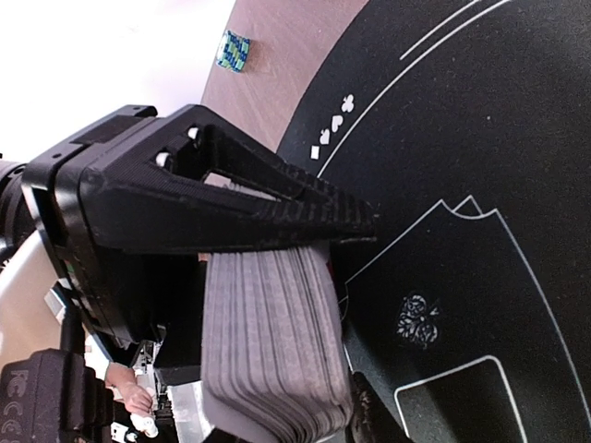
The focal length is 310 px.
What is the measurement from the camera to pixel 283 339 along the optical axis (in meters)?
0.06

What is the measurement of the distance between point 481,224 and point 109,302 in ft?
0.38

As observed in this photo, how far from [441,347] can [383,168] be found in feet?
0.23

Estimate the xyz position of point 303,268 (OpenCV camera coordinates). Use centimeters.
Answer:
(0.1, 1.3, 8.1)

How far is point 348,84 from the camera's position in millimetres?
139

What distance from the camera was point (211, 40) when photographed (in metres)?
0.44

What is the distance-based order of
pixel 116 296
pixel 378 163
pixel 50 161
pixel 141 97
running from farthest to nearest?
pixel 141 97
pixel 378 163
pixel 116 296
pixel 50 161

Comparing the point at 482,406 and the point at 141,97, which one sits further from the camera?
the point at 141,97

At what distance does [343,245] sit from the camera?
0.448 feet

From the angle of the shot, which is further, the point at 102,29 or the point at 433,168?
the point at 102,29

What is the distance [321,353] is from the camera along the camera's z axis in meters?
0.06

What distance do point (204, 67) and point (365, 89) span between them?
44.9cm

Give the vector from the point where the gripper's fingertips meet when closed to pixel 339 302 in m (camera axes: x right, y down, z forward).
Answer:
(0.016, -0.018, 0.044)

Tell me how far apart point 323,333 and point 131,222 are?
0.167 feet

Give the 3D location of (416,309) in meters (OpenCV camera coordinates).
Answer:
(0.039, 0.031, 0.099)

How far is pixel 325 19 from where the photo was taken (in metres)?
0.16

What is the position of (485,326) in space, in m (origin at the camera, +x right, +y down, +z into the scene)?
(0.053, 0.031, 0.076)

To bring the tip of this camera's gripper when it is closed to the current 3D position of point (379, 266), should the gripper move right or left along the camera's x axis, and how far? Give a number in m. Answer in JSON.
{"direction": "right", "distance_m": 0.029}

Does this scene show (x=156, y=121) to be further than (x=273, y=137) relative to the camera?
No

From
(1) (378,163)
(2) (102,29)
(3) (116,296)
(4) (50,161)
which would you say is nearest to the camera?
(4) (50,161)

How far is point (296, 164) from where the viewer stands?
17.7 cm

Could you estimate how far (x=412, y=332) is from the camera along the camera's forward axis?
99 mm

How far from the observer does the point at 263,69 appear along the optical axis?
9.57 inches

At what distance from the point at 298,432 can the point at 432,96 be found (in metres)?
0.11

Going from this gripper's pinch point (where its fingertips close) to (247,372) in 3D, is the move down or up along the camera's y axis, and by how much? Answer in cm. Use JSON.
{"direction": "up", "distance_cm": 2.3}

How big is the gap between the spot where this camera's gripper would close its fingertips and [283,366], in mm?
41

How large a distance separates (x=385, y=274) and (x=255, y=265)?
0.06 meters
